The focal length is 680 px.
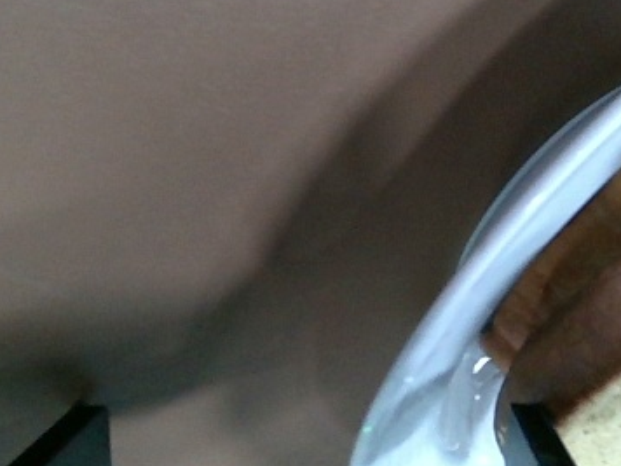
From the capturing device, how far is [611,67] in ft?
0.508

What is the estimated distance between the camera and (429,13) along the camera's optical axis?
11.7cm

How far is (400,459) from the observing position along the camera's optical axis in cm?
17.1

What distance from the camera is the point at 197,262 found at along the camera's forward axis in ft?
0.432

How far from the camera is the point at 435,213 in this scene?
0.160 metres

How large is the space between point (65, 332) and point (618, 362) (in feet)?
0.339

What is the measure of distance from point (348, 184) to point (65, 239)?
0.055m

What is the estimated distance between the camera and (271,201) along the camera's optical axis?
130 mm

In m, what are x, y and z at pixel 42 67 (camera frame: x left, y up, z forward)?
(0.036, 0.022, 0.091)

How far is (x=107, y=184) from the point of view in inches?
4.30

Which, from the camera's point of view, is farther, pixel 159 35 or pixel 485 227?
pixel 485 227

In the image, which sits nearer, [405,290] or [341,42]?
[341,42]

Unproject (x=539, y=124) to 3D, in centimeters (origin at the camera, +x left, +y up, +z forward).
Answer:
(-5.5, 2.6, 15.6)

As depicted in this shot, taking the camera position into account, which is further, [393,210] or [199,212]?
[393,210]

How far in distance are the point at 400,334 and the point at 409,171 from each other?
6.4 centimetres

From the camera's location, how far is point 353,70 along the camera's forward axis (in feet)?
0.386

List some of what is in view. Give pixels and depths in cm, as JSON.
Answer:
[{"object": "plate", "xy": [443, 456], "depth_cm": 19.6}]
